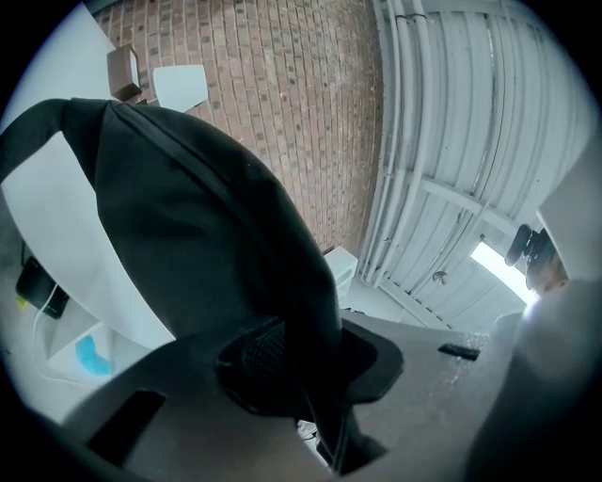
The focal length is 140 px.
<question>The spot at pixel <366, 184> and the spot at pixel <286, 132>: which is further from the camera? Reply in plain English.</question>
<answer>Checking the spot at pixel <366, 184> against the spot at pixel <286, 132>, the farther from the camera turns out to be the spot at pixel <366, 184>.</answer>
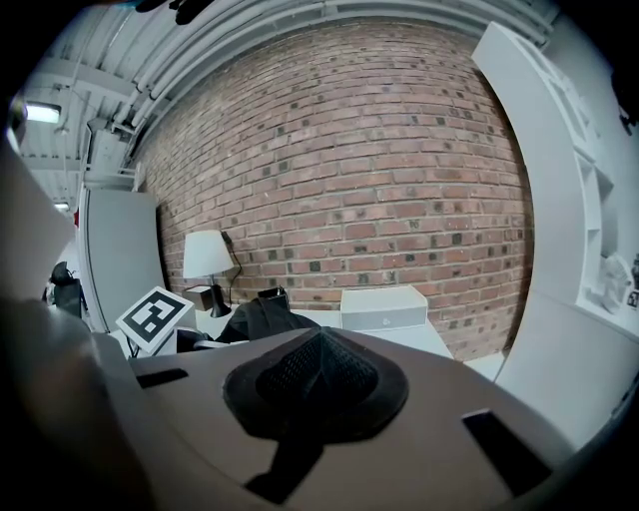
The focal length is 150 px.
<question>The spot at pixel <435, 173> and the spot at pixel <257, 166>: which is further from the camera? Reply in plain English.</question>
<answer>Checking the spot at pixel <435, 173> against the spot at pixel <257, 166>, the farther from the camera turns out to be the spot at pixel <257, 166>.</answer>
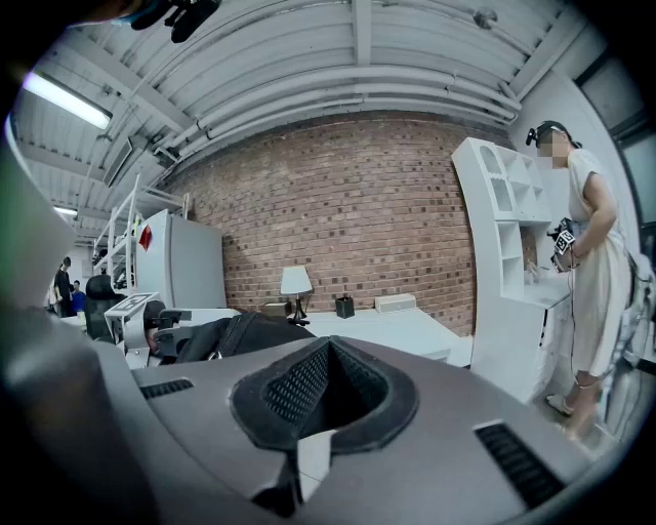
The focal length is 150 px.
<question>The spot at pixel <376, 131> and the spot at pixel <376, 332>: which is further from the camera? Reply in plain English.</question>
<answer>Checking the spot at pixel <376, 131> against the spot at pixel <376, 332>, the farther from the camera turns out to be the spot at pixel <376, 131>.</answer>
